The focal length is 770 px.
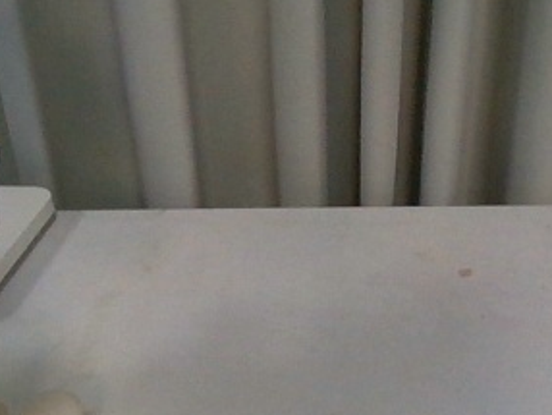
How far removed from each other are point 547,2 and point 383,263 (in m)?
0.201

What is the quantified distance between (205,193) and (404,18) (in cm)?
20.5

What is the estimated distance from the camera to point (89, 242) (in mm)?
544

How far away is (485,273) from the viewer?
0.479m

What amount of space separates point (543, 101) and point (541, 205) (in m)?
0.082

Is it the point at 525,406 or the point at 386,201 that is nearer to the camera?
the point at 525,406

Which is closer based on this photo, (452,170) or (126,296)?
(126,296)

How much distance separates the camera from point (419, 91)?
1.810 ft

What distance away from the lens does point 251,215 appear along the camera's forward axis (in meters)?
0.576

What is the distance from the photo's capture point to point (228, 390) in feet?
1.242

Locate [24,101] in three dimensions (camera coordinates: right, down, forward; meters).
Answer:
(-0.179, -0.074, 0.566)

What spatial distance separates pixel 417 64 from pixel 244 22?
0.413 ft

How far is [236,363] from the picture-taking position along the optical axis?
0.400 meters

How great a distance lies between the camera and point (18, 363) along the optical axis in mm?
408

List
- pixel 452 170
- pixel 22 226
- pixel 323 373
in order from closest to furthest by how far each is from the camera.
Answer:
pixel 323 373
pixel 22 226
pixel 452 170

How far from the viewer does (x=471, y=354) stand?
39.7cm

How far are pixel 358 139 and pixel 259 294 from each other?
0.549 feet

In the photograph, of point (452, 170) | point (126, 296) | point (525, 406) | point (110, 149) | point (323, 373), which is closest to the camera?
point (525, 406)

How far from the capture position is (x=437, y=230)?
54.0 centimetres

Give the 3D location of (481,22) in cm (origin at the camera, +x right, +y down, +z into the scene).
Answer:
(13.8, -12.3, 52.1)

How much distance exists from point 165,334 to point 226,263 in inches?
3.58

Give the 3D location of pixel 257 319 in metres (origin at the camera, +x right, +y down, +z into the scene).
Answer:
(-0.010, 0.064, 0.438)

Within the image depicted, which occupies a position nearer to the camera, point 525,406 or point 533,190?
point 525,406
